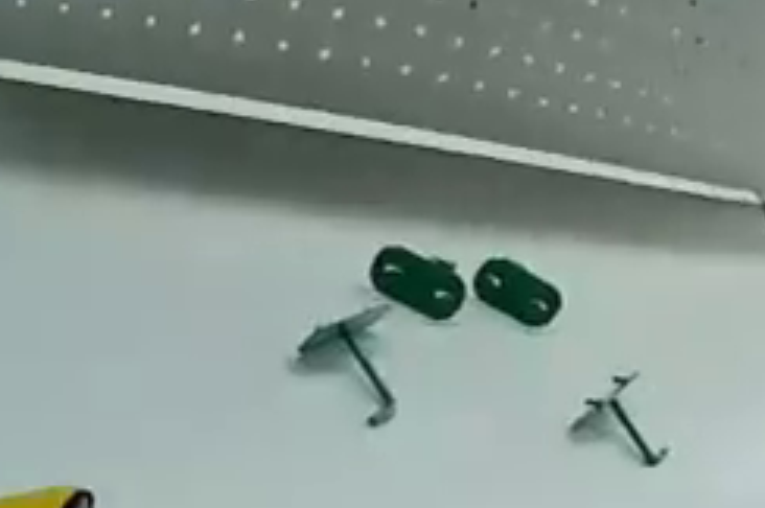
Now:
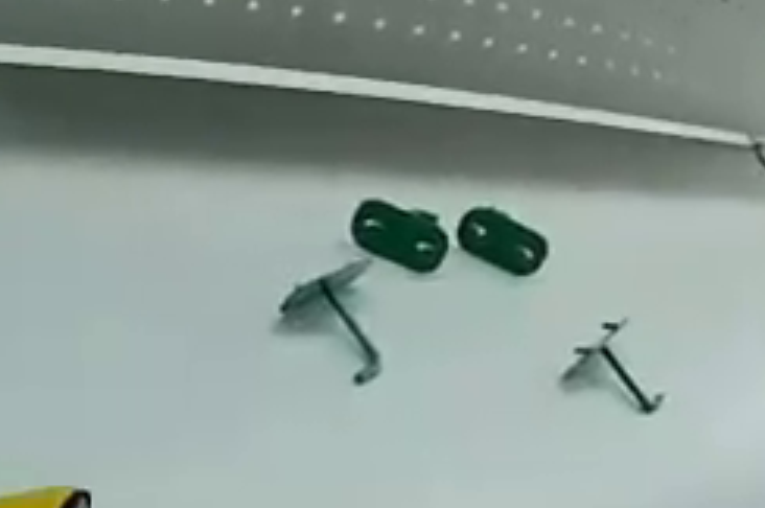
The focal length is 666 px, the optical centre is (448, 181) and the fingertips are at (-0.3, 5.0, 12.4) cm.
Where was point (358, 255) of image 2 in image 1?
[377, 300]
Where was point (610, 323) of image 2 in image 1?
[620, 376]
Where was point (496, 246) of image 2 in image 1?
[512, 296]
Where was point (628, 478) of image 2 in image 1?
out of view
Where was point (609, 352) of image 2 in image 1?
[618, 405]
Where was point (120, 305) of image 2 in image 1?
[138, 334]
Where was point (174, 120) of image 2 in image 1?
[199, 153]
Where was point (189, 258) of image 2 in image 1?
[209, 293]
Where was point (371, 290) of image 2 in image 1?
[388, 335]
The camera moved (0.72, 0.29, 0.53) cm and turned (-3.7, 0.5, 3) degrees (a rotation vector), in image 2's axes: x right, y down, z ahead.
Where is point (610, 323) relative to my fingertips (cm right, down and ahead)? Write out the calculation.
In image 1: (620, 376)
Lens distortion: too large to triangulate
Depth ≈ 29.6 cm
Right of the camera ≈ 7.5 cm
Down from the camera ≈ 6.5 cm
From the fingertips = (right, down, depth) - fingertips = (7.5, 6.5, 29.6) - (-0.3, 5.0, 12.4) = (7.8, 1.5, 17.2) cm
Is that point where the fingertips would close? no
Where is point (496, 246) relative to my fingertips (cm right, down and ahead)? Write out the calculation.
In image 1: (512, 296)
Lens distortion: small
With the camera's turn undone = (512, 296) rotated by (3.7, -0.5, -3) degrees = (510, 249)
Shift in x = 510 - 496 = 14 px
Pixels from centre = 510 - 448 = 62 px
Depth = (focal length × move right - pixels from centre × move ahead) / shift = (666 × 0.72 - 62 × 0.53) / 14 = (479.52 - 32.86) / 14 = 446.66 / 14 = 31.9 cm
Right of the camera = (x - centre x) × depth / focal length = (496 - 448) × 31.9 / 666 = 2.3 cm
Down from the camera = (y - centre y) × depth / focal length = (246 - 181) × 31.9 / 666 = 3.1 cm
From the fingertips = (right, down, depth) - fingertips = (2.3, 3.1, 31.9) - (-0.3, 5.0, 12.4) = (2.6, -1.9, 19.5) cm
Is that point where the fingertips would close? no
